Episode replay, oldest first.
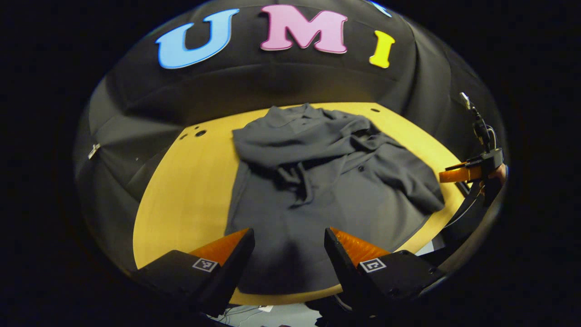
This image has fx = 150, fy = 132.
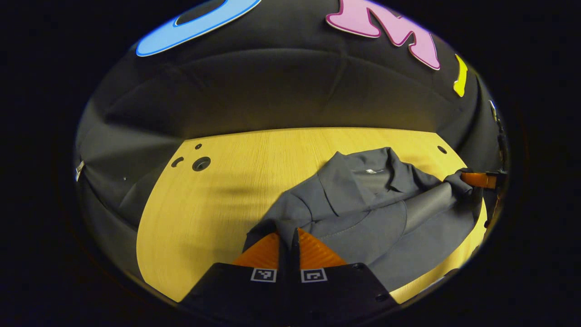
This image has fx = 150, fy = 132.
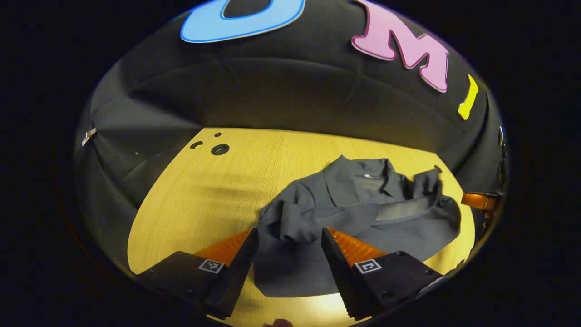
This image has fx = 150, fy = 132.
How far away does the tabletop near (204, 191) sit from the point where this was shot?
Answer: approx. 262 millimetres
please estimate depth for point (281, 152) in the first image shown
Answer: approx. 305 millimetres
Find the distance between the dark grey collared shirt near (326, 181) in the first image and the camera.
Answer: approx. 261 millimetres
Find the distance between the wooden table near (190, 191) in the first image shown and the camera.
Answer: approx. 273 millimetres
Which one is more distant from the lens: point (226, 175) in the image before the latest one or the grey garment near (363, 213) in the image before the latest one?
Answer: point (226, 175) in the image before the latest one
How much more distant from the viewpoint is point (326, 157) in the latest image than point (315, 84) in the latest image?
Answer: approx. 89 millimetres
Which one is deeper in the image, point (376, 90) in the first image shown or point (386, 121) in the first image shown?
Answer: point (376, 90) in the first image shown
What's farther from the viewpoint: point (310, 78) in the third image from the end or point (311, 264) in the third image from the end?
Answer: point (310, 78) in the third image from the end
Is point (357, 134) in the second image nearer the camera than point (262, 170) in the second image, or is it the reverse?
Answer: point (262, 170) in the second image
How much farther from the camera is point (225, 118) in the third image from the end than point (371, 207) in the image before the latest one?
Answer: 363 millimetres
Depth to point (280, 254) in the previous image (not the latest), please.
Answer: approx. 90 millimetres
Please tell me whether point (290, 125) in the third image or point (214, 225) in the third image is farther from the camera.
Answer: point (290, 125) in the third image
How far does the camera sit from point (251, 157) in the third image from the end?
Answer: approx. 309 millimetres
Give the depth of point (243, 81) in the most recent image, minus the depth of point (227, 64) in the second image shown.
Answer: 91 millimetres
